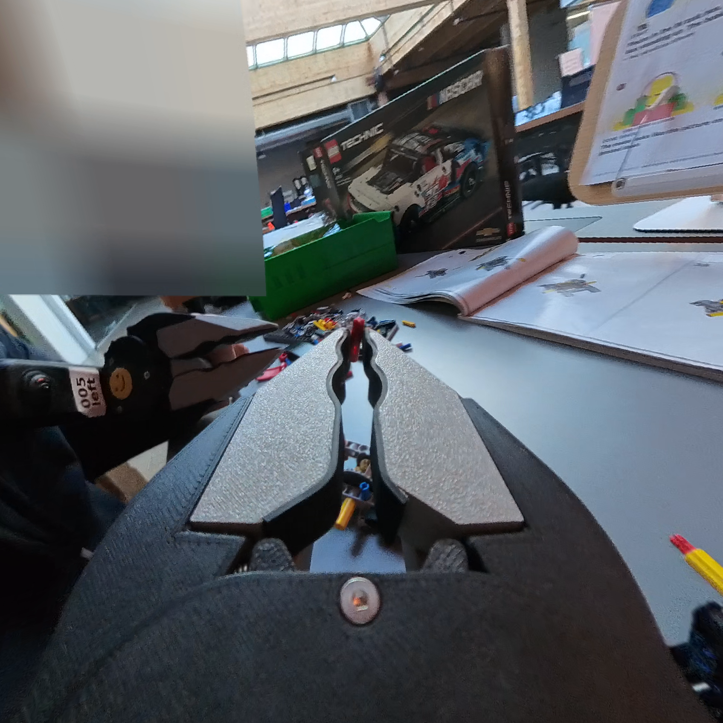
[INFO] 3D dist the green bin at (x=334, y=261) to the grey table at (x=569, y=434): 49.2 cm
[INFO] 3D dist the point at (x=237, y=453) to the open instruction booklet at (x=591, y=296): 36.6 cm
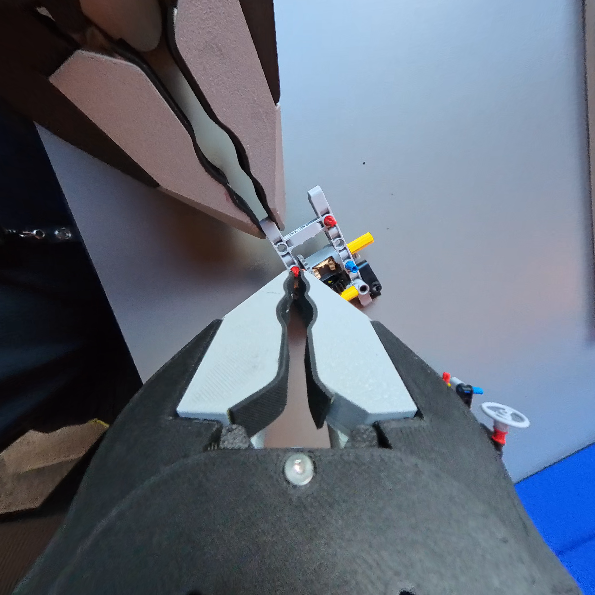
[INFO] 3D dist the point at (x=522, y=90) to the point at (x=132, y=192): 25.9 cm
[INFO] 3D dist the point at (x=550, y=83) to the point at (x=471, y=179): 7.2 cm
